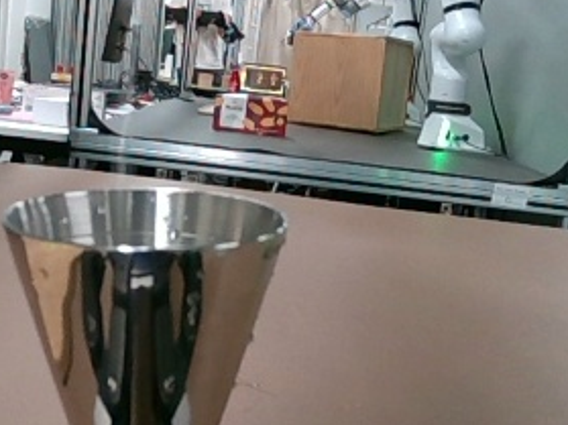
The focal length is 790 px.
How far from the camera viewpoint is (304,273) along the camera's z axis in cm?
79.3

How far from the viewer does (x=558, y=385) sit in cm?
57.4

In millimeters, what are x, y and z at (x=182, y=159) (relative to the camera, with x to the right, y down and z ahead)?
(-230, -118, 1753)

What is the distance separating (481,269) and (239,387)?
19.66 inches

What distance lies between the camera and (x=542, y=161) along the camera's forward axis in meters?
2.15

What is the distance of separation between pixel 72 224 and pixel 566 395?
1.622 ft

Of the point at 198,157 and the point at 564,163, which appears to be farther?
the point at 564,163

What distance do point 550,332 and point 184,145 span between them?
1.27 meters

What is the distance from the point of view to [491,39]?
8.817 feet

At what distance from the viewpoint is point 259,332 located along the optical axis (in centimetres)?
59.6

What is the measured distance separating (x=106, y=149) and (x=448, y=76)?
3.834 feet

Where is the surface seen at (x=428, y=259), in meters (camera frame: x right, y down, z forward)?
(0.164, 0.054, 0.935)

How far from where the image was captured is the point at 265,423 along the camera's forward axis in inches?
17.47

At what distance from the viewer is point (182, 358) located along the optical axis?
0.11 meters

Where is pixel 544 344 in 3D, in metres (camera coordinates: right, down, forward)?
(0.210, 0.108, 0.668)

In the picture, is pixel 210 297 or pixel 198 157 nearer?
pixel 210 297

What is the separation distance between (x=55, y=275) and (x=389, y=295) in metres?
0.66

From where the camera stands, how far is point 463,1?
2.44 meters

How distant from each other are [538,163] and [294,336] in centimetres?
173.3

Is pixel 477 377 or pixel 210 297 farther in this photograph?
pixel 477 377

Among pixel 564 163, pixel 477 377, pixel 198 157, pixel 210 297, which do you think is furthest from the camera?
pixel 564 163

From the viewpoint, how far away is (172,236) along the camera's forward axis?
139mm

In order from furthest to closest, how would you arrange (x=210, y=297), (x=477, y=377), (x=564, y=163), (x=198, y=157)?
(x=564, y=163) → (x=198, y=157) → (x=477, y=377) → (x=210, y=297)
